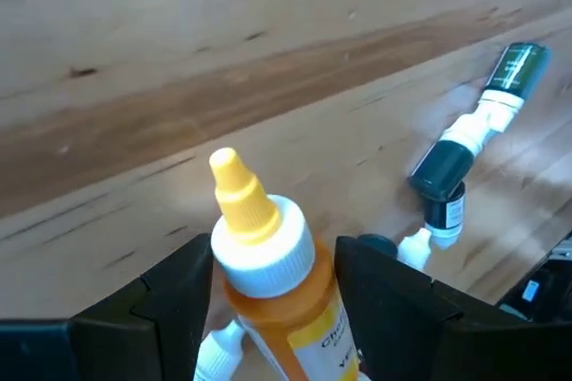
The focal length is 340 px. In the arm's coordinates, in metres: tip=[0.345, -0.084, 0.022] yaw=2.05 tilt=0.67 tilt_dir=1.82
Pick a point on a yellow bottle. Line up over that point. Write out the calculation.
Yellow bottle: at (273, 275)
Spot straight below the gripper: (280, 252)
Offset right in the picture ≈ -0.016 m
Offset up in the picture ≈ 0.009 m, after correcting for the viewing angle (in raw pixels, the point is below the landing spot)
Picture right, in the arm's axes = (cos(yaw), sin(yaw)) = (cos(2.05), sin(2.05)) = (-0.461, 0.887)
Picture up, in the arm's axes = (-sin(yaw), cos(yaw)) = (-0.887, -0.461)
Move = offset right · picture right + offset up · picture up = -0.016 · (-0.461, 0.887) + 0.009 · (-0.887, -0.461) = (-0.001, -0.018) m
Goal = tip + move = (0.345, -0.084) + (-0.001, -0.018) = (0.344, -0.102) m
Distance to move = √((-0.001)² + (-0.018)²) = 0.018 m
Already lined up (within 0.02 m)? 0.018 < 0.02, so yes
